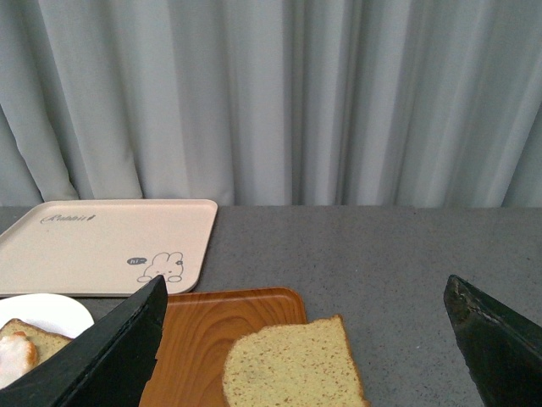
In this image, which is closer: the point at (96, 117) or the point at (166, 281)? -> Looks like the point at (166, 281).
What is the distance between the camera and the point at (338, 71)? -> Around 58 centimetres.
Relative to the camera, is the point at (309, 330) nearer than the point at (177, 221)? True or false? -> true
Quick one: depth of the point at (138, 287)? -> I'd estimate 50 centimetres.
Depth estimate for the point at (103, 41), please. -> Approximately 54 centimetres.
Please give distance of the point at (138, 287) from the point at (103, 41). -> Close to 40 centimetres.
